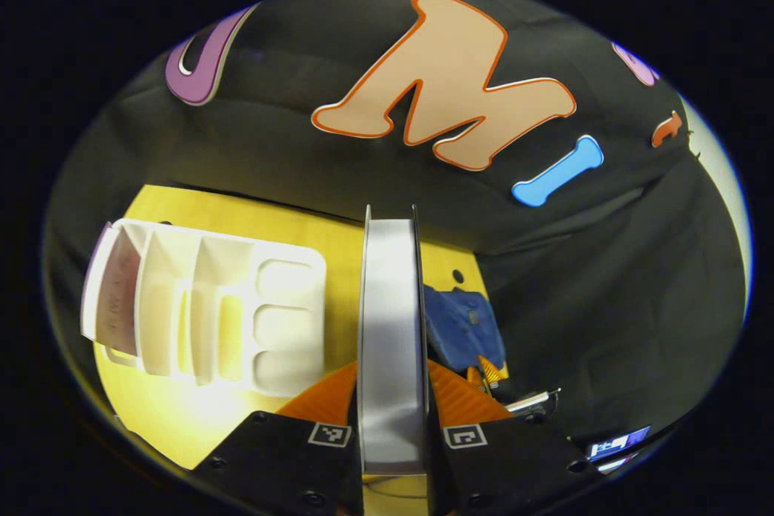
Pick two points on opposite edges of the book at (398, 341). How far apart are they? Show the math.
True span ≈ 2.9 cm
Endpoints: (358, 341), (424, 341)
Apparent span = 424 − 358 = 66 px
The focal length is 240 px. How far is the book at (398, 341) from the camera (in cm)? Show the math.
Depth = focal length × true span / apparent span = 240 × 2.9 / 66 = 10.5 cm
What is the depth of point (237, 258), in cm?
30.5
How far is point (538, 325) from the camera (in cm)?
73.2
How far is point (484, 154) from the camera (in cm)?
34.4
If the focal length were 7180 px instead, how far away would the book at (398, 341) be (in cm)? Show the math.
Depth = focal length × true span / apparent span = 7180 × 2.9 / 66 = 315.5 cm
